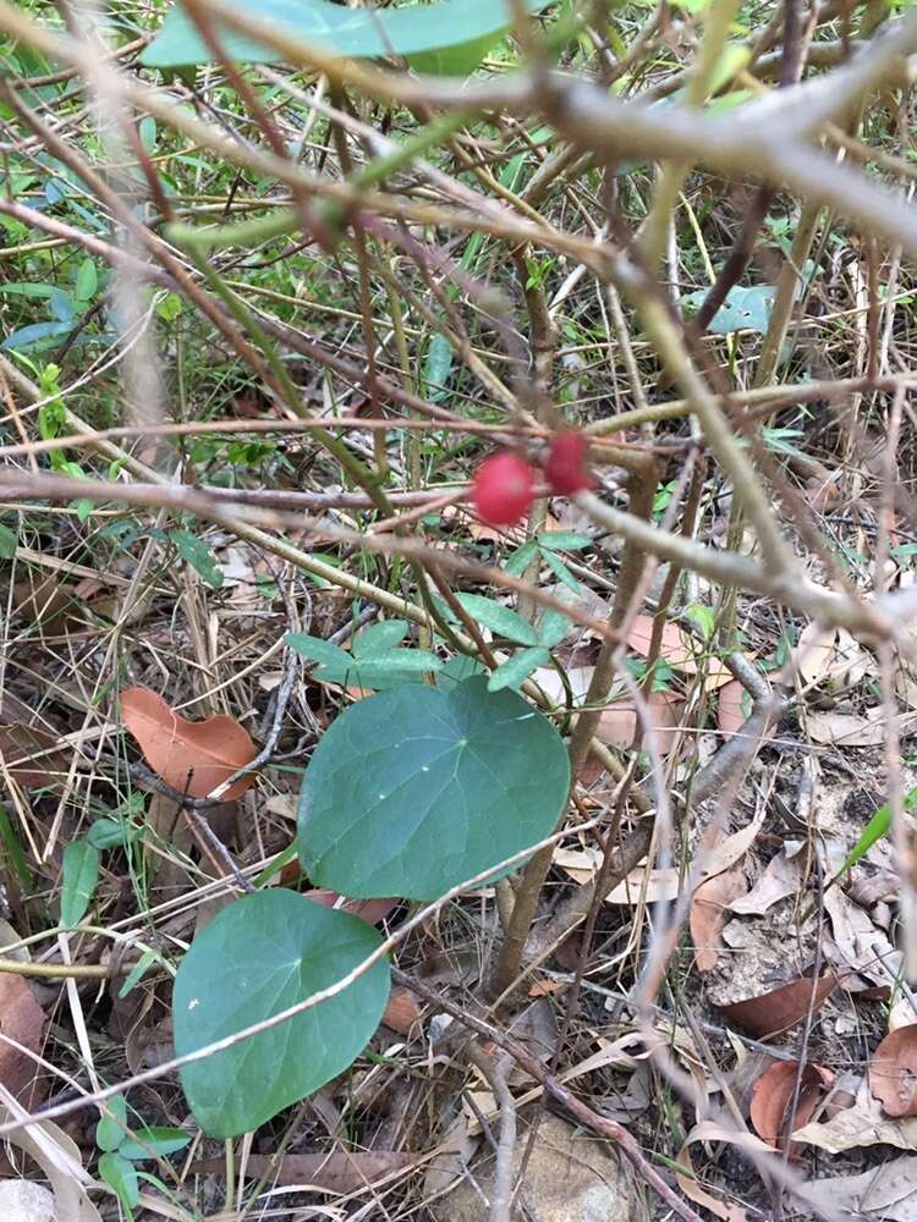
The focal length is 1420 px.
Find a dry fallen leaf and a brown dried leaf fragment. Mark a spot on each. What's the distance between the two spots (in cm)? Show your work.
Dry fallen leaf: at (320, 1170), depth ≈ 44.3 cm
Brown dried leaf fragment: at (188, 746), depth ≈ 48.8 cm
Gap across the image ≈ 13.7 cm
Depth gap = 48.8 - 44.3 = 4.5 cm
Straight-line distance = sqrt(gap across the image^2 + depth gap^2) = sqrt(13.7^2 + 4.5^2) = 14.4 cm
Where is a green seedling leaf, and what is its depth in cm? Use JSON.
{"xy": [428, 791], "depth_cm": 38.9}
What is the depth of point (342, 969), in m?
0.39
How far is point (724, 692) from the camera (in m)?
0.54
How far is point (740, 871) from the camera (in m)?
0.51
